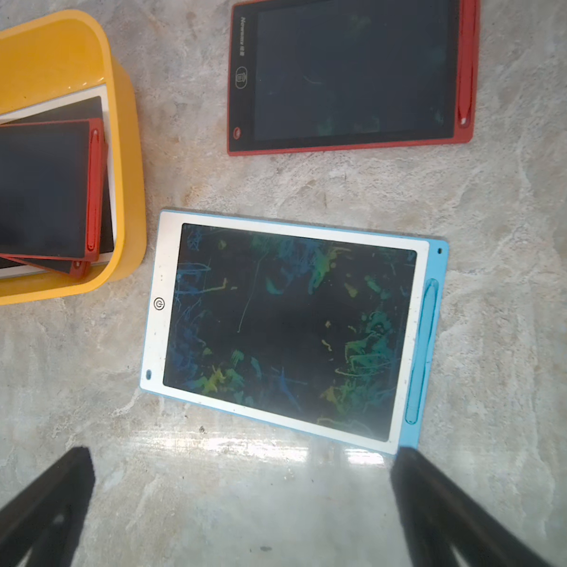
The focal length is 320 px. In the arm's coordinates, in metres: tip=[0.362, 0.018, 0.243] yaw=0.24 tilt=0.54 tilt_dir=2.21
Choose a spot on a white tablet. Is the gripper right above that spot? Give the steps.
White tablet: at (283, 322)
Going straight down, the gripper lands at: (301, 346)
Gap right in the picture ≈ -0.017 m
Gap up in the picture ≈ 0.022 m
Picture right, in the arm's axes = (cos(yaw), sin(yaw)) = (cos(0.24), sin(0.24)) = (0.971, 0.238)
Picture up, in the arm's axes = (-sin(yaw), cos(yaw)) = (-0.238, 0.971)
Move = gap right * picture right + gap up * picture up = -0.017 * (0.971, 0.238) + 0.022 * (-0.238, 0.971) = (-0.022, 0.017) m
Target = tip + move = (0.362, 0.018) + (-0.022, 0.017) = (0.340, 0.035) m
Distance to move = sqrt((-0.022)^2 + 0.017^2) = 0.028 m
Lined up (within 0.02 m)? 0.028 >= 0.02, so no
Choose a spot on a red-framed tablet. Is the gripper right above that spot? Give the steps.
Red-framed tablet: at (349, 73)
Going straight down, the gripper lands at: (301, 346)
Gap right in the picture ≈ 0.045 m
Gap up in the picture ≈ 0.239 m
Picture right, in the arm's axes = (cos(yaw), sin(yaw)) = (cos(0.24), sin(0.24)) = (0.971, 0.238)
Picture up, in the arm's axes = (-sin(yaw), cos(yaw)) = (-0.238, 0.971)
Move = gap right * picture right + gap up * picture up = 0.045 * (0.971, 0.238) + 0.239 * (-0.238, 0.971) = (-0.013, 0.243) m
Target = tip + move = (0.362, 0.018) + (-0.013, 0.243) = (0.349, 0.261) m
Distance to move = sqrt((-0.013)^2 + 0.243^2) = 0.243 m
Lined up (within 0.02 m)? 0.243 >= 0.02, so no
